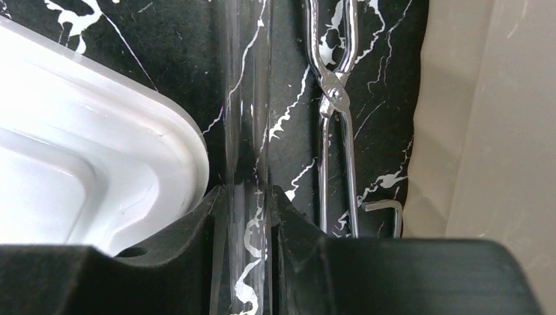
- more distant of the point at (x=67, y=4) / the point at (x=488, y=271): the point at (x=67, y=4)
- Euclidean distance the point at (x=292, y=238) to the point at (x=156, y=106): 6.9cm
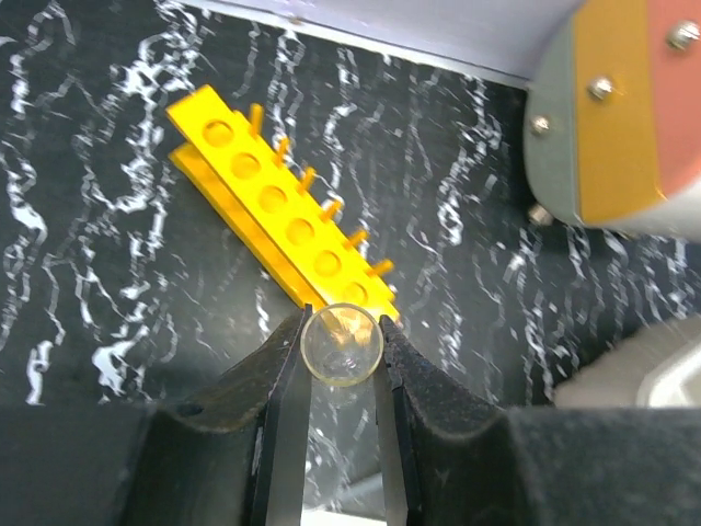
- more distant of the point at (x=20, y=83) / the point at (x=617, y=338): the point at (x=617, y=338)
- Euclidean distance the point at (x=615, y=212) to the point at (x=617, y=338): 20.6cm
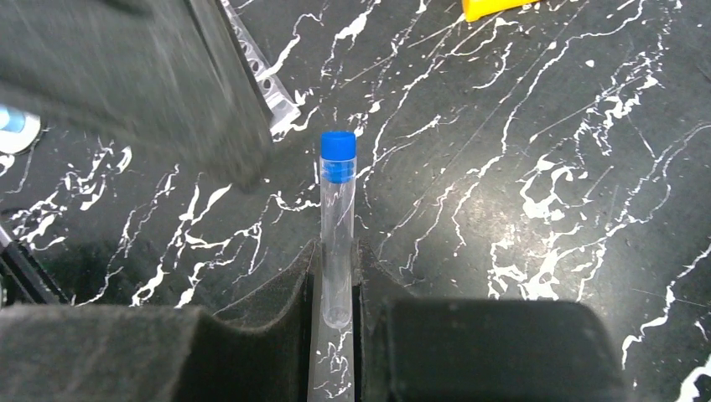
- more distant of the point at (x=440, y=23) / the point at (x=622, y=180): the point at (x=440, y=23)
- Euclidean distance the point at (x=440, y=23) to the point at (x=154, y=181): 26.9cm
